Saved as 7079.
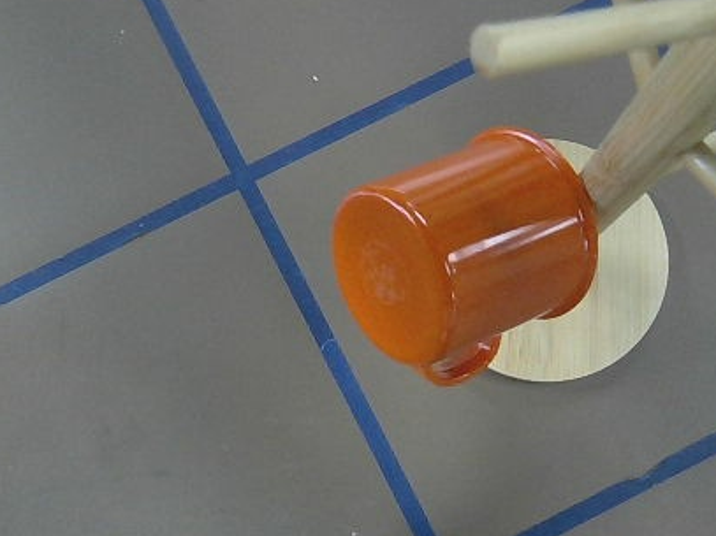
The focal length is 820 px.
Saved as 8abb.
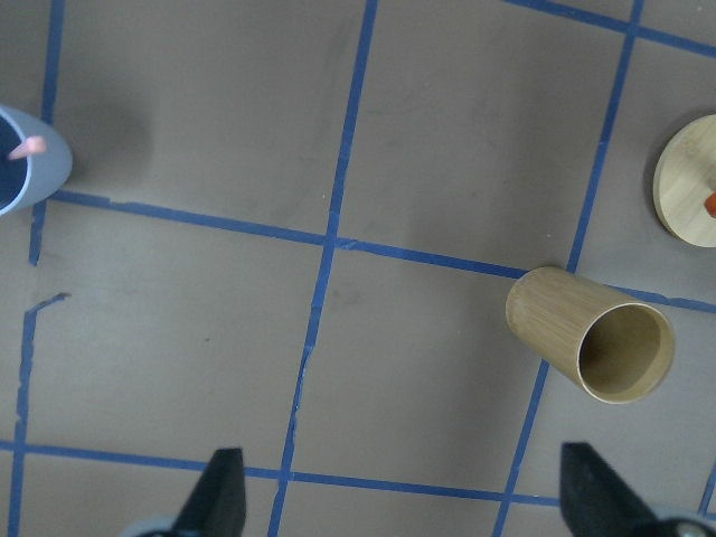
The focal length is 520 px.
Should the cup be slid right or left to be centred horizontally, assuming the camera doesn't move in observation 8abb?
left
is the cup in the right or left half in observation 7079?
right
